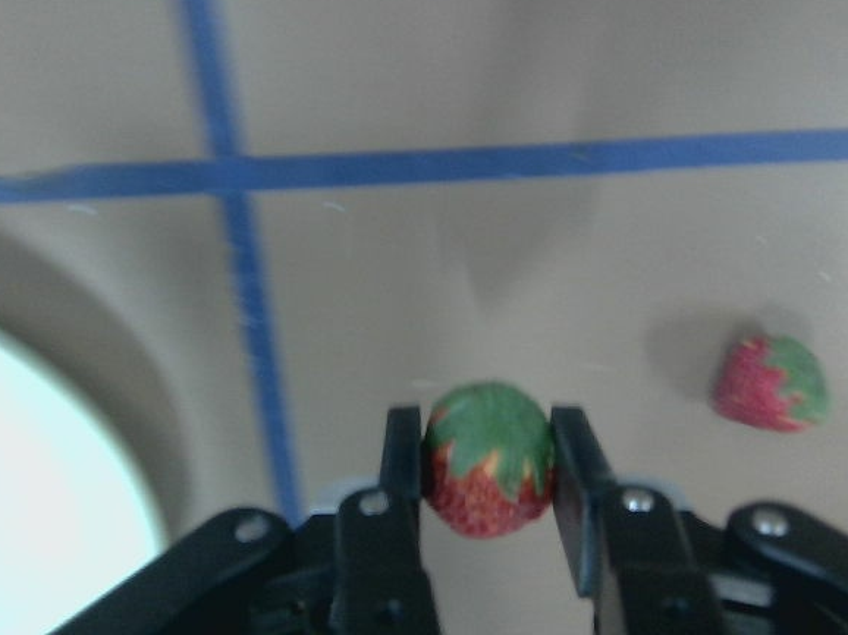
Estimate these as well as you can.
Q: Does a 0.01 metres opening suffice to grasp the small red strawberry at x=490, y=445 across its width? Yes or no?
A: no
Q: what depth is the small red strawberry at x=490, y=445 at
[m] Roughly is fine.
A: 0.14 metres
